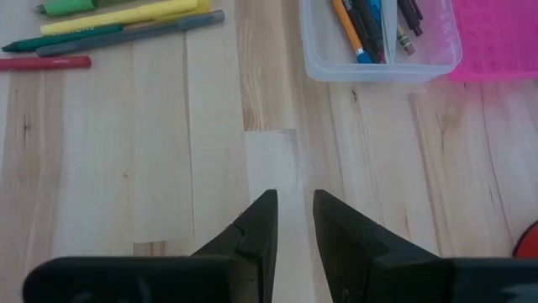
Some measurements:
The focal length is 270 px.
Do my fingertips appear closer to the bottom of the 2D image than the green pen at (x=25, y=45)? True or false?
True.
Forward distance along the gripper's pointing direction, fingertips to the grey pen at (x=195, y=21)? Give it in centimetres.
16.5 centimetres along the approach axis.
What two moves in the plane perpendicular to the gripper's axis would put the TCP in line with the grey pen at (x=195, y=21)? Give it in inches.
To center the grey pen at (x=195, y=21) on the tool axis, the gripper moves 3.0 inches left and 3.2 inches up.
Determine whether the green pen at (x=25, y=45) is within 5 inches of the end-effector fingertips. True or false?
False.
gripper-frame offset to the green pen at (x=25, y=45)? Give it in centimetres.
Shift 20.1 centimetres left, 6.1 centimetres up and 13.1 centimetres forward.
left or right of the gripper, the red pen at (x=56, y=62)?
Left, judging by the image.
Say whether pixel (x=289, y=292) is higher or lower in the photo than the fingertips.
In the photo, pixel (x=289, y=292) appears lower than the fingertips.
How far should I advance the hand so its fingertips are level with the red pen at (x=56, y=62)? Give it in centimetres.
Around 12.8 centimetres to go.
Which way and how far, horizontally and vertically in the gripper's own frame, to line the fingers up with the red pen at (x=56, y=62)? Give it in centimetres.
The sideways and vertical offset from the gripper's axis to the red pen at (x=56, y=62) is 17.8 centimetres left and 4.9 centimetres up.
